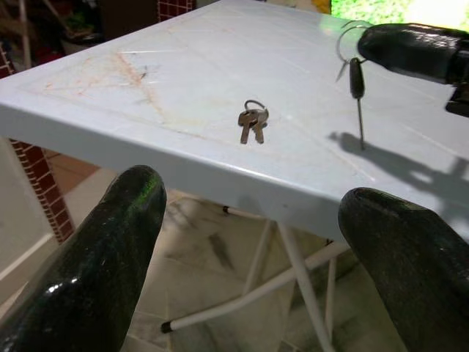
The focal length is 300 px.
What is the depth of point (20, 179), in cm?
77.8
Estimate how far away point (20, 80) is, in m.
0.318
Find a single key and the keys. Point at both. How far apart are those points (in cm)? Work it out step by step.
Single key: pixel (355, 77), depth ≈ 23.8 cm
Keys: pixel (253, 122), depth ≈ 28.6 cm
Gap across the image ≈ 8.4 cm
Depth gap = 28.6 − 23.8 = 4.8 cm
Distance = √(gap across the image² + depth gap²) = √(8.4² + 4.8²) = 9.7 cm
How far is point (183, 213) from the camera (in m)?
1.099
